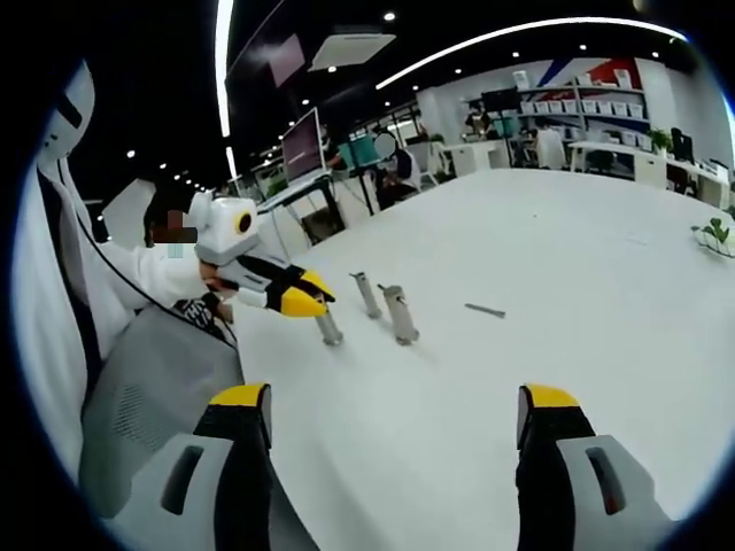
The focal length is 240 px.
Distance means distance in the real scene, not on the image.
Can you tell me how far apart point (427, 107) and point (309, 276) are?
248.57 inches

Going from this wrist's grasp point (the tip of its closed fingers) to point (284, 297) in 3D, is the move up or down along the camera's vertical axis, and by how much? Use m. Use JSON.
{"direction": "up", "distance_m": 0.043}

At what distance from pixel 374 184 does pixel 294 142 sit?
5.757 feet

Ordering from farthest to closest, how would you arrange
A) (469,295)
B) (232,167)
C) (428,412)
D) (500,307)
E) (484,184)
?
(232,167), (484,184), (469,295), (500,307), (428,412)

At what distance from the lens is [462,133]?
4884 mm

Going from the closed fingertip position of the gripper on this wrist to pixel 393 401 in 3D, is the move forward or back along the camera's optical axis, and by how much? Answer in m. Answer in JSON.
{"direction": "forward", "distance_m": 0.075}

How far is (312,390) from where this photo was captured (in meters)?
0.23

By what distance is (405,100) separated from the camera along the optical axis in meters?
4.76

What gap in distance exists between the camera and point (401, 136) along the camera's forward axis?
201.01 inches

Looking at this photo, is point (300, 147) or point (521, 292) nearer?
point (521, 292)

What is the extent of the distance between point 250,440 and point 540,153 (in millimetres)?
4519

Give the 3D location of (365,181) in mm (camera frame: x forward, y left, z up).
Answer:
(2288, 182, 981)

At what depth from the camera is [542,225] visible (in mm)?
394

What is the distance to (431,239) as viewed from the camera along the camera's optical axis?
18.89 inches

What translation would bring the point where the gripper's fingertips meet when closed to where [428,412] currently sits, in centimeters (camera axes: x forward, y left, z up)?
(5.5, -3.4, -5.0)

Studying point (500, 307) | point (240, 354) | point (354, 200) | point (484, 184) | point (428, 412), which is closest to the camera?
point (428, 412)

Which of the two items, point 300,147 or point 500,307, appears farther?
point 300,147

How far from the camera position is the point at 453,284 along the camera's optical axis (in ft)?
1.07

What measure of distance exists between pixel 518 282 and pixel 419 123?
6136 mm

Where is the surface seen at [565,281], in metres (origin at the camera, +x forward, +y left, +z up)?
(0.251, -0.235, -0.003)

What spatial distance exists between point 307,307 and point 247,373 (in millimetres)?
156

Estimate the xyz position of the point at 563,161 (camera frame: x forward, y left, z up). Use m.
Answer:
(3.025, -3.160, 2.093)

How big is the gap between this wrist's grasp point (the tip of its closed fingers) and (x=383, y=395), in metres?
0.10

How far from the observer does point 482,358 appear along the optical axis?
0.687 ft

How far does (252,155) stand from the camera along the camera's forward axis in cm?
408.8

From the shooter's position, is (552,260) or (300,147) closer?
(552,260)

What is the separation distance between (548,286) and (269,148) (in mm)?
5576
